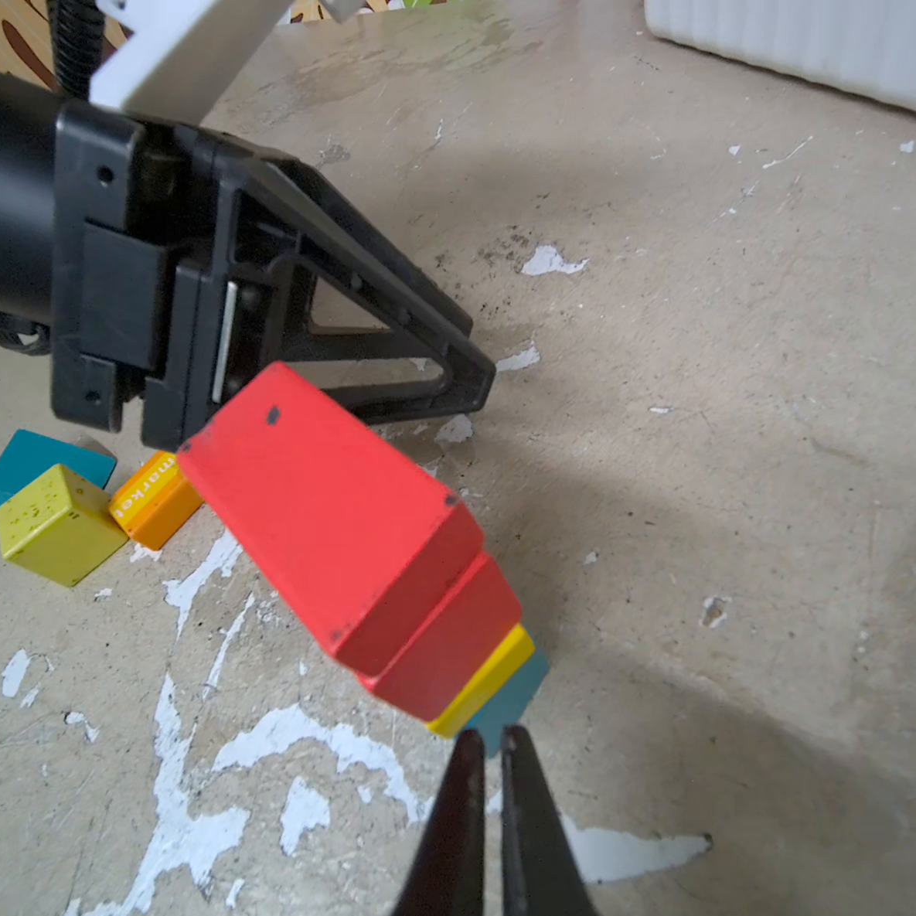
* **hand lateral shift for the yellow slab @ (157, 500):** 13.2 centimetres to the left
* **distance, fingertips to the yellow block @ (59, 532):** 19.9 centimetres
* **TCP approach distance the yellow slab @ (157, 500):** 12.2 centimetres
* **hand lateral shift for the teal block @ (33, 452):** 20.5 centimetres to the left
* **TCP approach distance the teal block @ (33, 452):** 15.4 centimetres
